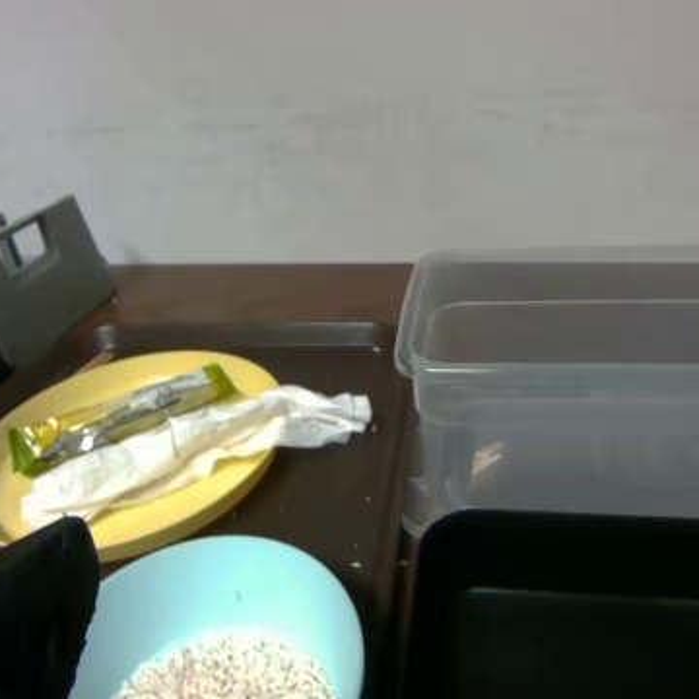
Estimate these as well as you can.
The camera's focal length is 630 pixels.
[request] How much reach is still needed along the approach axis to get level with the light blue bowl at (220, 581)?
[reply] 13 centimeters.
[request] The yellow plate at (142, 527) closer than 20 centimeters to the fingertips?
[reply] No.
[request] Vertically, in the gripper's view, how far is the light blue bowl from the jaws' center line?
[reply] 13 centimeters down.
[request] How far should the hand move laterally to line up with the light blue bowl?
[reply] 8 centimeters left.
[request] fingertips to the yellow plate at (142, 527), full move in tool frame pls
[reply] 13 centimeters left, 15 centimeters down and 19 centimeters forward.
